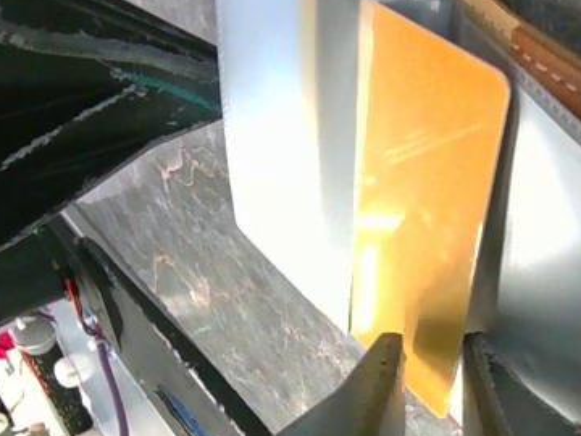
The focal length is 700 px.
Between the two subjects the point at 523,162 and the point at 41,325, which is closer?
the point at 523,162

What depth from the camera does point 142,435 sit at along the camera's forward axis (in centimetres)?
64.2

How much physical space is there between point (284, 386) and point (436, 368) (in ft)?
0.468

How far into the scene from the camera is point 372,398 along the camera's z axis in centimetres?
10.2

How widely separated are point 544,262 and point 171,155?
0.656 ft

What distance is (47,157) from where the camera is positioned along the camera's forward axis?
0.177 m

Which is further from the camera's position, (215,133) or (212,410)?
(212,410)

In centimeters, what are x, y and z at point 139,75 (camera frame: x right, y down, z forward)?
(-3.2, -3.2, 17.0)

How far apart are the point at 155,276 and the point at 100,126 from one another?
22.6 cm

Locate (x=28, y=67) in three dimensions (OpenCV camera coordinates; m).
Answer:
(-0.050, -0.029, 0.154)

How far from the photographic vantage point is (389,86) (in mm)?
126

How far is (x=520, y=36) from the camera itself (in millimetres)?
103

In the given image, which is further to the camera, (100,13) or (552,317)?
(100,13)

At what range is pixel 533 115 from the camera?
103 millimetres

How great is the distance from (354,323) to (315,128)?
1.91 inches

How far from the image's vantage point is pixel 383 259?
0.149 meters

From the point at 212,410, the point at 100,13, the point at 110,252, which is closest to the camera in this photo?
the point at 100,13

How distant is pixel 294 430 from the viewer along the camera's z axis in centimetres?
9.3

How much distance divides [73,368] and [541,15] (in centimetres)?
94.6

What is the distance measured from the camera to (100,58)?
0.156 metres

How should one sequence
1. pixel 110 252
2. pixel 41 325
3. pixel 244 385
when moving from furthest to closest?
1. pixel 41 325
2. pixel 110 252
3. pixel 244 385

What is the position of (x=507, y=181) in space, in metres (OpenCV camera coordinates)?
(0.036, -0.006, 0.112)
